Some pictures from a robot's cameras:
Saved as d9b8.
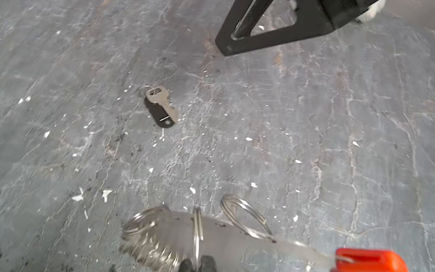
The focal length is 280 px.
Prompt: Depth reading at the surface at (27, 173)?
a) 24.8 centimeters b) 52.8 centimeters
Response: a) 24.8 centimeters

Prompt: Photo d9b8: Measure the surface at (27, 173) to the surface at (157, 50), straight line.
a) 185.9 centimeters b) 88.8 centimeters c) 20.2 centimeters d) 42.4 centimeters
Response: c) 20.2 centimeters

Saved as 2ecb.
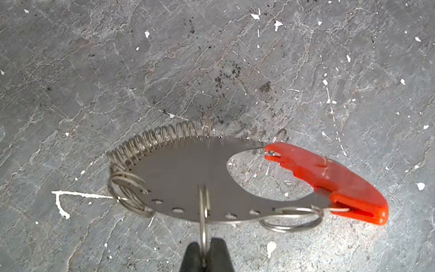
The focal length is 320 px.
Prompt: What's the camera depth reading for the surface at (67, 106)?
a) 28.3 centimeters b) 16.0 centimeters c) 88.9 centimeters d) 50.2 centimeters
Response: a) 28.3 centimeters

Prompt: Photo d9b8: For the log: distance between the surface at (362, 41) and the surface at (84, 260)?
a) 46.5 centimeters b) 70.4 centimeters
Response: a) 46.5 centimeters

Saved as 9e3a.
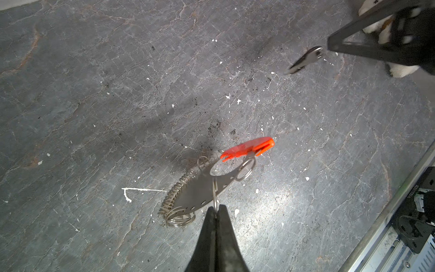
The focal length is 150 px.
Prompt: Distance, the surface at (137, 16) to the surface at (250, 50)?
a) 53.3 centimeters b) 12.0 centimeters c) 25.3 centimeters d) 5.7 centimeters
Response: c) 25.3 centimeters

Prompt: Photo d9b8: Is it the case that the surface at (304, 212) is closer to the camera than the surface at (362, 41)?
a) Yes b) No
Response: a) Yes

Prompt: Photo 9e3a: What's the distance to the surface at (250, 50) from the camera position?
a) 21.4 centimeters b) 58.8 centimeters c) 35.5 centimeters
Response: c) 35.5 centimeters

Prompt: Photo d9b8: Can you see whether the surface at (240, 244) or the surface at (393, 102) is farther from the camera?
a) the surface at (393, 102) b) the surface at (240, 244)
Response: a) the surface at (393, 102)

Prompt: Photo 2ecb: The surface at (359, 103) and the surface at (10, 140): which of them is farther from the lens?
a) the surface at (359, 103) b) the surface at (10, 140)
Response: a) the surface at (359, 103)

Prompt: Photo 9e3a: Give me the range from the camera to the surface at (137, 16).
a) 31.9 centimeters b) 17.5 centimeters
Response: a) 31.9 centimeters

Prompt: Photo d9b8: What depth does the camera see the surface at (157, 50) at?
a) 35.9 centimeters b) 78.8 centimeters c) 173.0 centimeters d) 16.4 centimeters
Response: a) 35.9 centimeters

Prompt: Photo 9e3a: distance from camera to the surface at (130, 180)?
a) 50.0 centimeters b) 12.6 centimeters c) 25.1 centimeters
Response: c) 25.1 centimeters

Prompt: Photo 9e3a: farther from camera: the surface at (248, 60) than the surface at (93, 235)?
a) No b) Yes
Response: b) Yes

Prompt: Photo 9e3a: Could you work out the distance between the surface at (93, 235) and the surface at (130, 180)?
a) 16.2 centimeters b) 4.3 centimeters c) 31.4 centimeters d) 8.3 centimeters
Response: d) 8.3 centimeters

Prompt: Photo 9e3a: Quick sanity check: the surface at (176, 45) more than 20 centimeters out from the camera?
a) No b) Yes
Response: b) Yes

